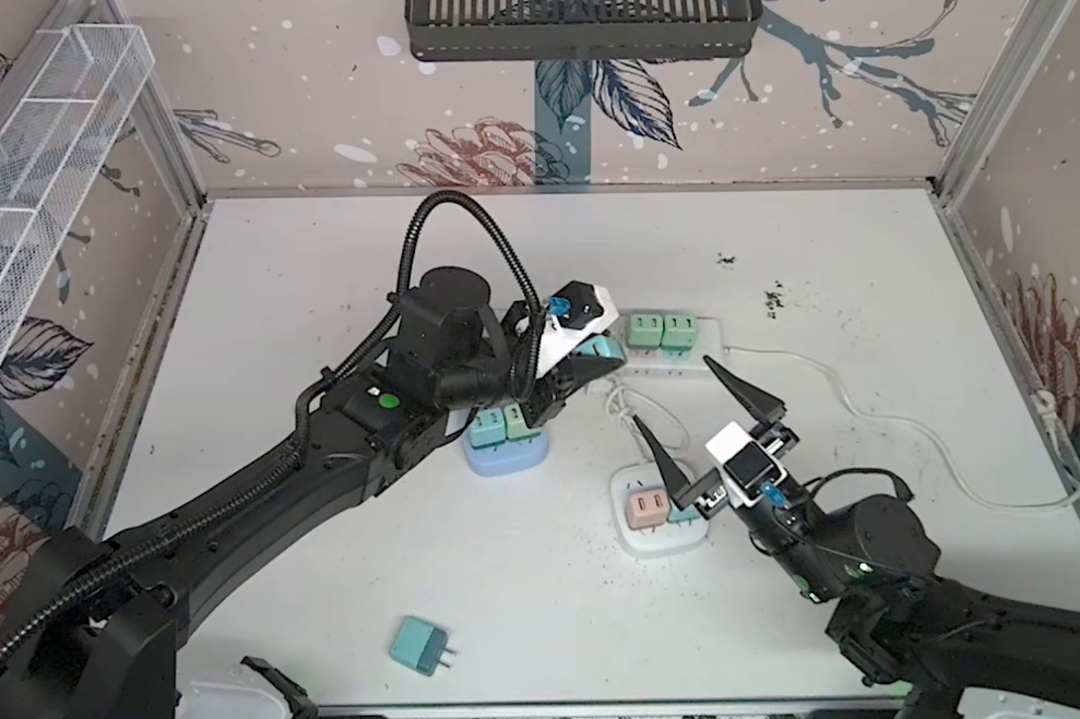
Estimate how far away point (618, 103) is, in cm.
117.3
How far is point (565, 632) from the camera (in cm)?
82.5
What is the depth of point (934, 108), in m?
1.167
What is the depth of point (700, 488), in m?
0.644
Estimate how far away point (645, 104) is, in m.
1.174
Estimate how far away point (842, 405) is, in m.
0.976
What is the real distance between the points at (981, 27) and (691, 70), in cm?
38.1
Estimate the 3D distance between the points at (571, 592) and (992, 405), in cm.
57.9
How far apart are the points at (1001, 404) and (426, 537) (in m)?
0.729
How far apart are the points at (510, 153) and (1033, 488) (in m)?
0.812
